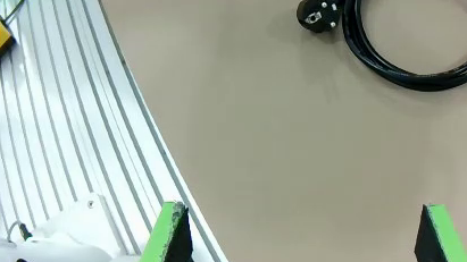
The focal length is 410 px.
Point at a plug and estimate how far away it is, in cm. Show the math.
Position in the image: (318, 11)
Endpoints: (298, 19), (341, 7)
Apparent span = sqrt((341 - 298)**2 + (19 - 7)**2) = 45 px
Physical span ~ 4.2 cm
Distance = focal length * physical span / apparent span = 410 * 4.2 / 45 = 38.3 cm
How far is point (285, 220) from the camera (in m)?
0.327
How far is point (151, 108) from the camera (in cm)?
38.5
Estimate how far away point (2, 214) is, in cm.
51.6
